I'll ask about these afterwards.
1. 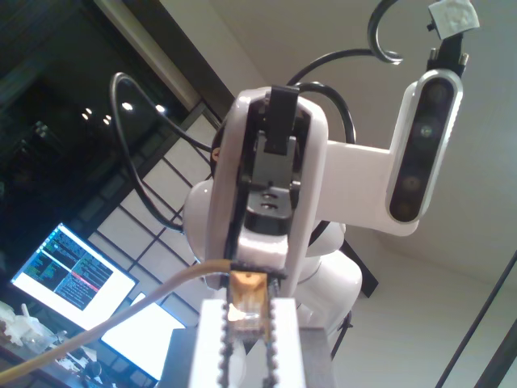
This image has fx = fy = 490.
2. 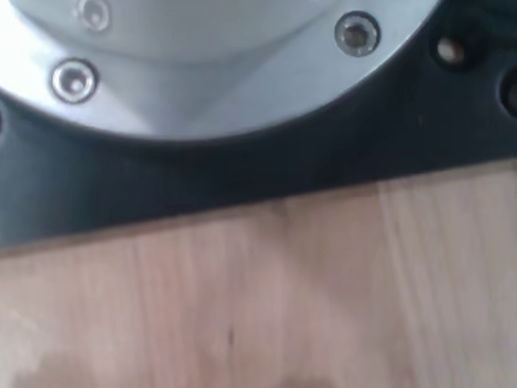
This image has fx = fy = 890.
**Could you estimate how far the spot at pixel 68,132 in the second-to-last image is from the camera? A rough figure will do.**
roughly 2.8 meters

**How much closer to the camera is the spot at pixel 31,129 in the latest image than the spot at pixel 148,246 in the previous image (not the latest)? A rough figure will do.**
2.4 meters

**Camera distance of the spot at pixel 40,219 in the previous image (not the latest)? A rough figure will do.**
roughly 2.6 meters

